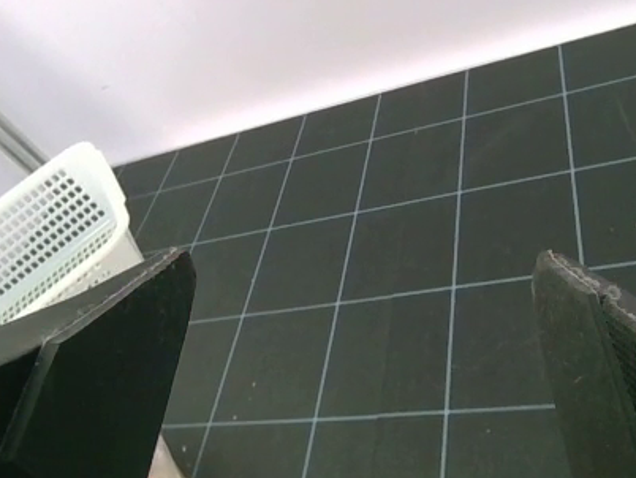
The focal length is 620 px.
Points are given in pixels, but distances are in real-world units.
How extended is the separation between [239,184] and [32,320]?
660mm

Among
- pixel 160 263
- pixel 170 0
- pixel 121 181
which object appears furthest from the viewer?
pixel 121 181

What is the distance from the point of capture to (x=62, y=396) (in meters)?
0.091

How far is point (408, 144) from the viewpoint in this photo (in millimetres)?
652

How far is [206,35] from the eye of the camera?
0.752 metres

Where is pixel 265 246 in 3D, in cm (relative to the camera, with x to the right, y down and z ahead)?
(-5.4, 0.7, 65.9)

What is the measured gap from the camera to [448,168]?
60.0 centimetres

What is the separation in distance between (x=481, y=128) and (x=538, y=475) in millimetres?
343

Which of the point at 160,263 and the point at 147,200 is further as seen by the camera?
the point at 147,200

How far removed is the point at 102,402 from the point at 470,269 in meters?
0.440

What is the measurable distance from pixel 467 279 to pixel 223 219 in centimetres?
32.0

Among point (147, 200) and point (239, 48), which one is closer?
point (239, 48)

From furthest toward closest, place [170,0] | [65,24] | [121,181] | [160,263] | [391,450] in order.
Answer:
[121,181] > [65,24] > [170,0] > [391,450] > [160,263]

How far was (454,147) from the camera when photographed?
2.015 feet

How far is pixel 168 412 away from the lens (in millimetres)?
577

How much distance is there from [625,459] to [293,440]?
42.7 centimetres

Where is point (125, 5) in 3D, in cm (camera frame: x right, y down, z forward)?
(-23.0, -28.0, 74.4)

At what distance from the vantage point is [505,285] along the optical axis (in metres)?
0.487

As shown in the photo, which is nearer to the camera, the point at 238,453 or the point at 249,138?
the point at 238,453

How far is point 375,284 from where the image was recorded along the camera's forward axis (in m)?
0.554

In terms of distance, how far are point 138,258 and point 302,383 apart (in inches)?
9.58

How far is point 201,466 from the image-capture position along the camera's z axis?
1.716ft

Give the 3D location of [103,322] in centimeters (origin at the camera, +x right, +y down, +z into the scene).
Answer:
(-3.4, 1.3, 10.3)
